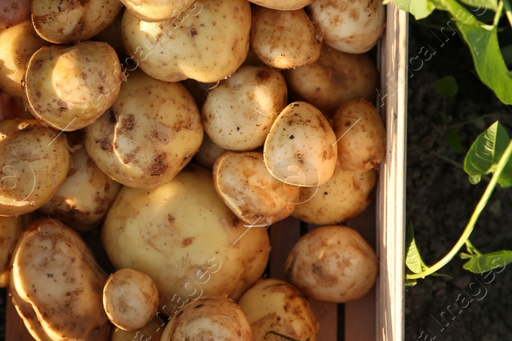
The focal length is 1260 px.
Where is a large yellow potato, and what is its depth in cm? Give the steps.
Location: (185, 240)
Endpoints: (110, 213), (264, 268)
Apparent size = sqrt((264 - 110)**2 + (268 - 213)**2) = 164 px
Real size ~ 10.5 cm
Depth = focal length * real size / apparent size = 1260 * 10.5 / 164 = 80.7 cm
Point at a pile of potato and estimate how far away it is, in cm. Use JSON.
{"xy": [173, 94], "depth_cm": 79.7}
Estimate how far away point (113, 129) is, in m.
0.792
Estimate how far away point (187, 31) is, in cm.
77.1
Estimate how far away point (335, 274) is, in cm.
79.9
